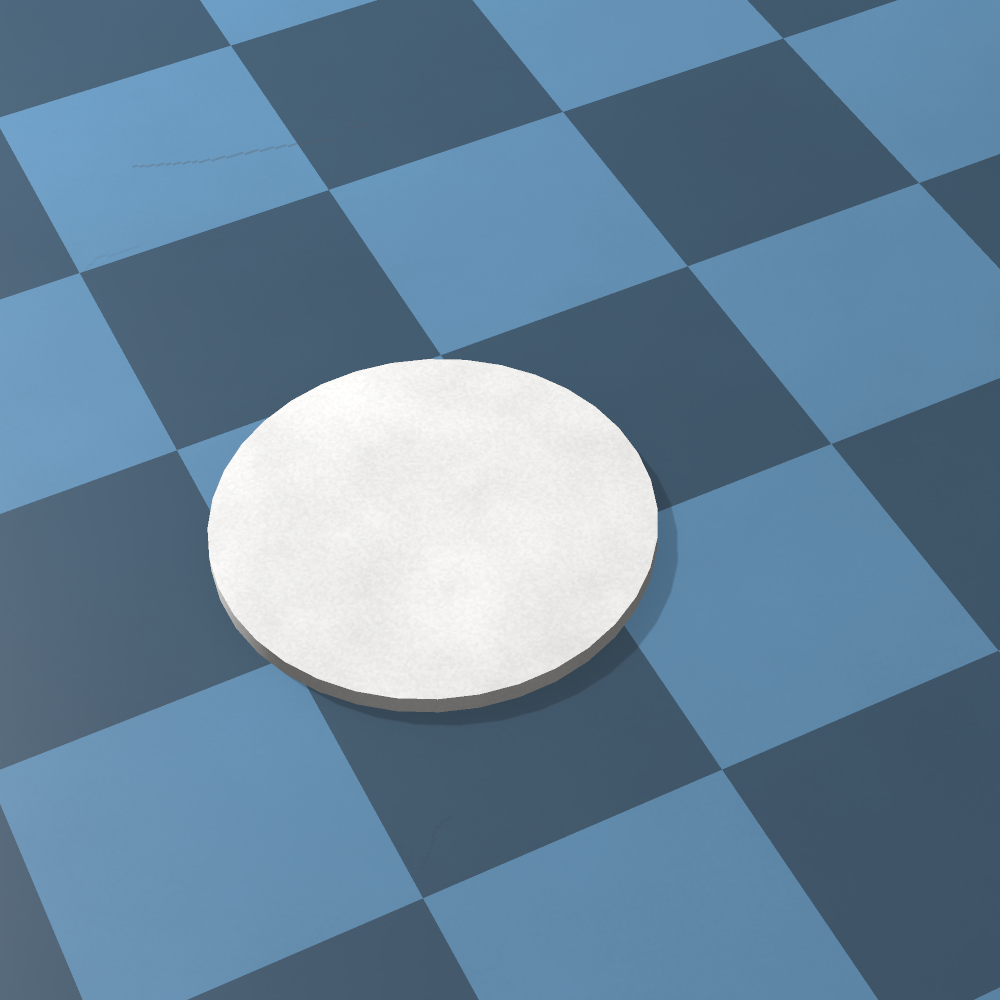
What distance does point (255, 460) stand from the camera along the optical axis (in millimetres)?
468

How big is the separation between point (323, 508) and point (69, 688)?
0.200ft

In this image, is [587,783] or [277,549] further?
[277,549]

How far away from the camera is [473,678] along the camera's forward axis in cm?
43.1

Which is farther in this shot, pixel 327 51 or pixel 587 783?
pixel 327 51

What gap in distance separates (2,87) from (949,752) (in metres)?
0.28

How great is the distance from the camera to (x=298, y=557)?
451 millimetres

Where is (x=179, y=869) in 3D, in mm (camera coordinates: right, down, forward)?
(-56, 64, 409)

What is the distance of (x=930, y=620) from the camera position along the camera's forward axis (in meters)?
0.44

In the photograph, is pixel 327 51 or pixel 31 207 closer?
pixel 31 207

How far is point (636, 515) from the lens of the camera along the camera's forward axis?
456 millimetres

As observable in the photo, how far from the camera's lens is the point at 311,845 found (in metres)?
0.41

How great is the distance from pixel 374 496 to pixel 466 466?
0.77 inches

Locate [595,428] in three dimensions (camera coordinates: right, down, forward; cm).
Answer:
(1.9, -1.4, 47.2)

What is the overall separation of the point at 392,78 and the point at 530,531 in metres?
0.15

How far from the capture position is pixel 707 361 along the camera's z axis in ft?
1.61

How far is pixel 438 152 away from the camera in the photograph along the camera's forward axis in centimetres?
53.6
